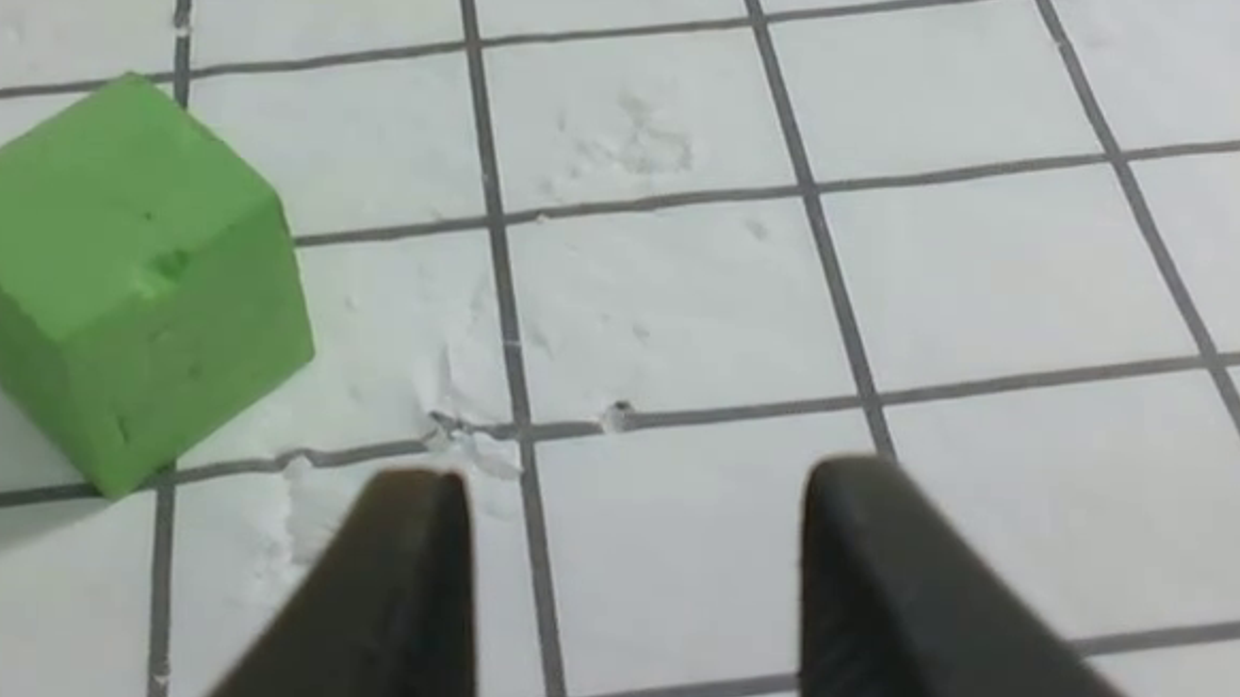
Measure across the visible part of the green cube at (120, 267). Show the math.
Actual span ≈ 4.6 cm
Opposite edges: (28, 133), (227, 420)
Span in pixels = sqrt((227 - 28)^2 + (420 - 133)^2) = 349 px
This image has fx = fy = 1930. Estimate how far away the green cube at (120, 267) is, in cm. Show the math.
Distance = focal length * actual span / span in pixels = 1930 * 4.6 / 349 = 25.4 cm
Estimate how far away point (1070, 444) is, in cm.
25.8
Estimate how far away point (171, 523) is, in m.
0.25
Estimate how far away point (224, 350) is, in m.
0.25
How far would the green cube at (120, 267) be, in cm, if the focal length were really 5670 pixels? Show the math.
Distance = focal length * actual span / span in pixels = 5670 * 4.6 / 349 = 74.7 cm
